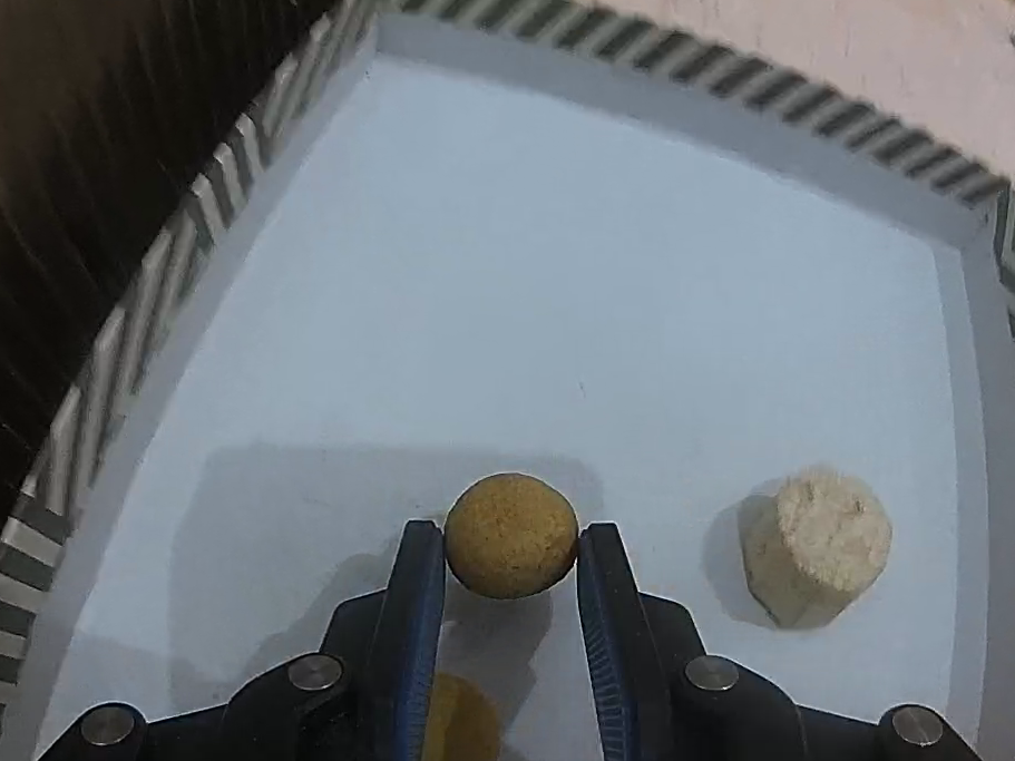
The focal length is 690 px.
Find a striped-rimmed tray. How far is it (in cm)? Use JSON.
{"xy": [634, 49], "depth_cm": 19.0}
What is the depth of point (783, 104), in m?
0.190
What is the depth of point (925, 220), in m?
0.203
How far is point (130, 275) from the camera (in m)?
0.341
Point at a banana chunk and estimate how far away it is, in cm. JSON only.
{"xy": [818, 545], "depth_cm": 13.0}
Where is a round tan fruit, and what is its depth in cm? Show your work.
Location: (511, 537)
Opposite edges: (445, 536), (578, 536)
Size in pixels = 578 − 445 = 133 px
Real size ≈ 2.3 cm
Distance = focal length × real size / size in pixels = 690 × 2.3 / 133 = 11.9 cm
